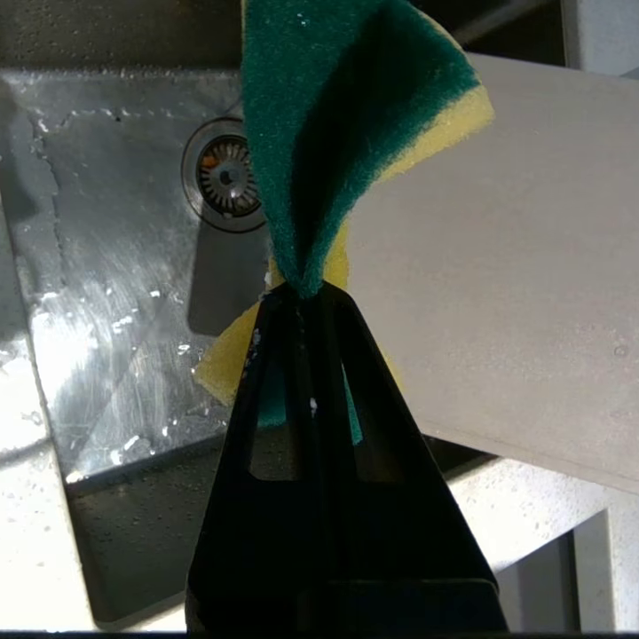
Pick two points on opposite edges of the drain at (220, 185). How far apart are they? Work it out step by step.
True span ≈ 11.4 cm
Endpoints: (205, 124), (232, 232)
Apparent span = √((232 − 205)² + (232 − 124)²) = 111 px
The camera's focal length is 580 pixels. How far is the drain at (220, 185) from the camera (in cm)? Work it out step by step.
Depth = focal length × true span ÷ apparent span = 580 × 11.4 ÷ 111 = 59.6 cm
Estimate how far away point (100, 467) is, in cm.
54.7
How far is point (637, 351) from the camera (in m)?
0.316
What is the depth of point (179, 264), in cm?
58.9
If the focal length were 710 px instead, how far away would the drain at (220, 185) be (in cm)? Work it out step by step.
Depth = focal length × true span ÷ apparent span = 710 × 11.4 ÷ 111 = 72.9 cm
